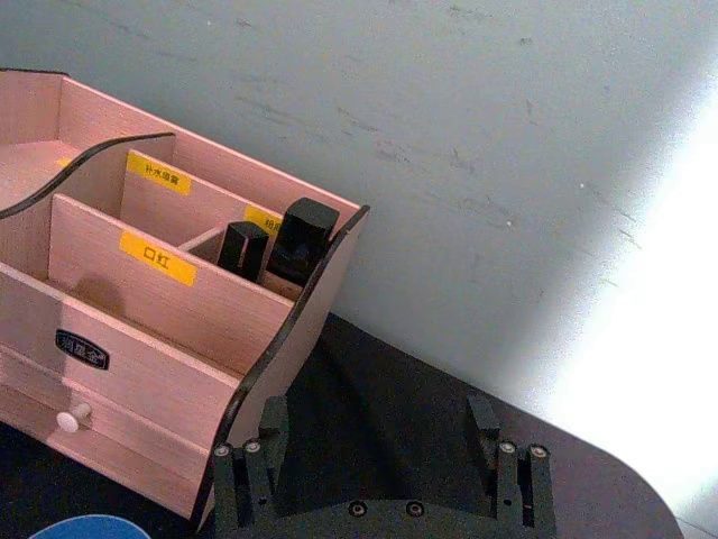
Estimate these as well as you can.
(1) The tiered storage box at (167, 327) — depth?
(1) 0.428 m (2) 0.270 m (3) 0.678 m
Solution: (2)
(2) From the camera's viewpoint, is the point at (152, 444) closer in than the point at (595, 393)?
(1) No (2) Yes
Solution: (2)
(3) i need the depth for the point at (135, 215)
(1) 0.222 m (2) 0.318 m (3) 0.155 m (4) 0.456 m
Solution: (2)
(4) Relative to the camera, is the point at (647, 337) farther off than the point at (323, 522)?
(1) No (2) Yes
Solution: (2)
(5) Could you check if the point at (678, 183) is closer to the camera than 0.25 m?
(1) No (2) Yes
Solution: (1)
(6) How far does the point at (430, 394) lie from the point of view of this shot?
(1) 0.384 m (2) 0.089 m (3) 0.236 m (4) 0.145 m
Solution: (1)
